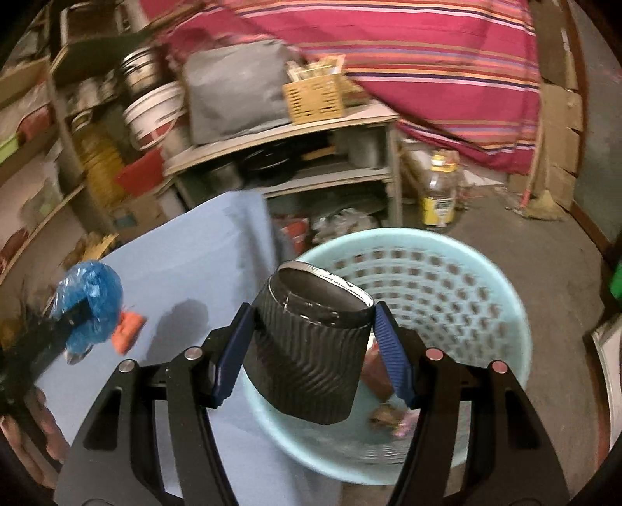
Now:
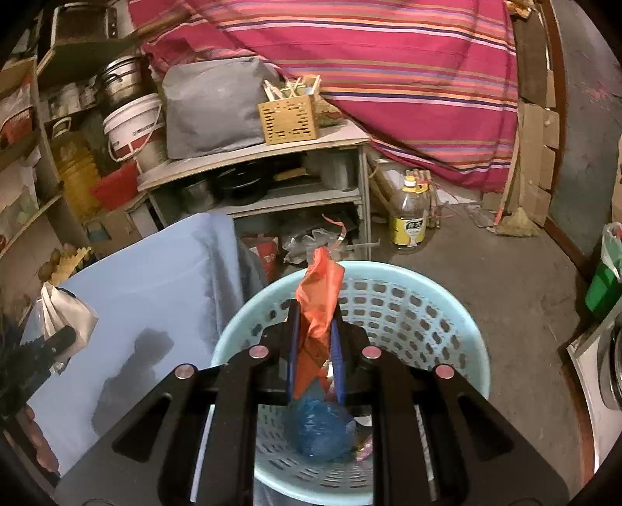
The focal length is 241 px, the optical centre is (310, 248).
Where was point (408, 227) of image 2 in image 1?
[437, 206]
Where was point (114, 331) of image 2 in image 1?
[142, 309]
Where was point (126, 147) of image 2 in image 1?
[150, 135]
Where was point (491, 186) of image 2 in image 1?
[517, 168]
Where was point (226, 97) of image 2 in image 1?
[249, 79]
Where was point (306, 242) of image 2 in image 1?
[335, 222]
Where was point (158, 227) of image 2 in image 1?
[186, 209]
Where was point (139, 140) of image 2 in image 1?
[162, 127]
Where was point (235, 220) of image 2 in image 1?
[265, 199]
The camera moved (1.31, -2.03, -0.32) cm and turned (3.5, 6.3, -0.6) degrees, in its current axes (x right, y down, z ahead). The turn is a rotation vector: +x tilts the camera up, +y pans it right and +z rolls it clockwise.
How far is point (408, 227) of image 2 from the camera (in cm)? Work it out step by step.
Match in image 1: (437, 206)
Lens distortion: too large to triangulate
Estimated depth ≈ 91.9 cm
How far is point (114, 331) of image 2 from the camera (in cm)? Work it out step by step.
Match in image 1: (142, 309)
Lens distortion: too large to triangulate
Estimated depth ≈ 25.6 cm
